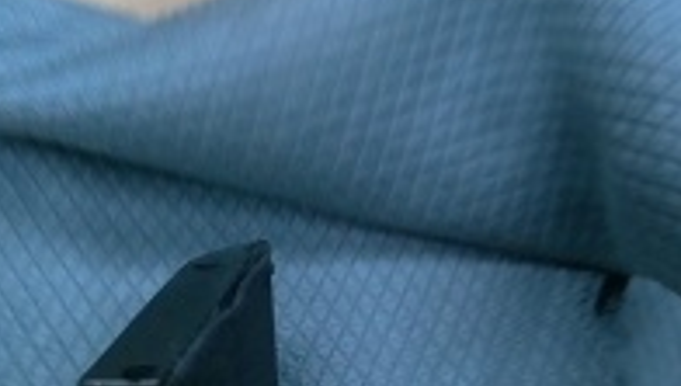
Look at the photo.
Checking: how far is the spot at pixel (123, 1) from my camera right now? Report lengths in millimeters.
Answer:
165 mm
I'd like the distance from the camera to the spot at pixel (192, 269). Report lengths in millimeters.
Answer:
89 mm
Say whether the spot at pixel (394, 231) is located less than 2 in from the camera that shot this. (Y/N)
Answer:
N
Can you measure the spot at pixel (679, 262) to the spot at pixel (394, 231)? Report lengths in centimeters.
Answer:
3.8 cm
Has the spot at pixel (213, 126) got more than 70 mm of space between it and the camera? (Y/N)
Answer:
Y
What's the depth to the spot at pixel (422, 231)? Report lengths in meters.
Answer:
0.101 m
